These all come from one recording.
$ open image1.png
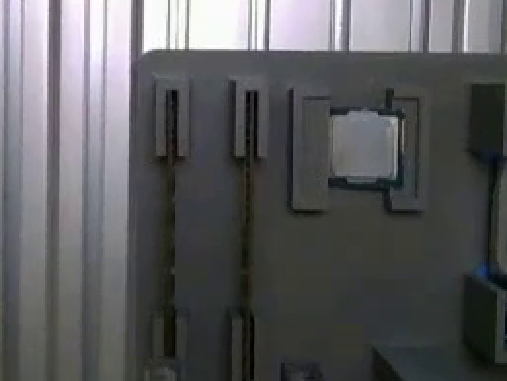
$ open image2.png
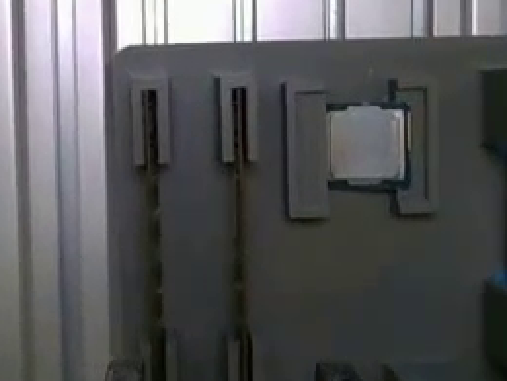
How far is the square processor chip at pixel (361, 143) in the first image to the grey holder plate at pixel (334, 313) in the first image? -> 8.4 centimetres
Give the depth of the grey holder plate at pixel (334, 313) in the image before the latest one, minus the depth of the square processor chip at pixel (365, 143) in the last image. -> 4.9 centimetres
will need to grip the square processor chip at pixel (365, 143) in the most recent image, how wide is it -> 3.2 centimetres
